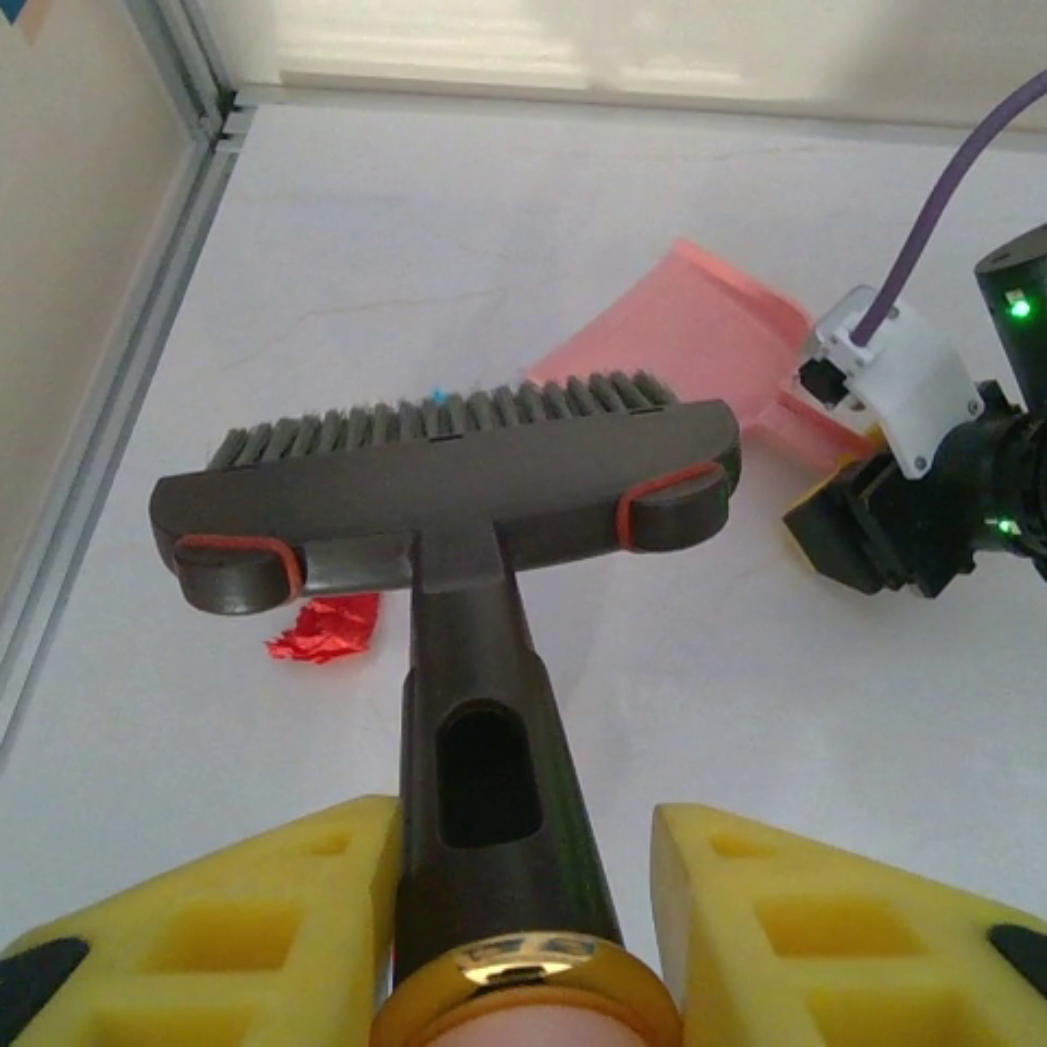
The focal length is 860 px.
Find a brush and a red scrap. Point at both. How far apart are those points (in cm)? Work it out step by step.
Brush: at (448, 491), depth ~ 18.1 cm
Red scrap: at (323, 633), depth ~ 43.1 cm
Difference across the image ~ 10.5 cm
Depth difference = 43.1 - 18.1 = 25.0 cm
Total distance = sqrt(difference across the image**2 + depth difference**2) = sqrt(10.5**2 + 25.0**2) = 27.1 cm
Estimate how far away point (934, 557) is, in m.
0.375
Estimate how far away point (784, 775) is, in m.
0.414
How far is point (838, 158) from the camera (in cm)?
57.9
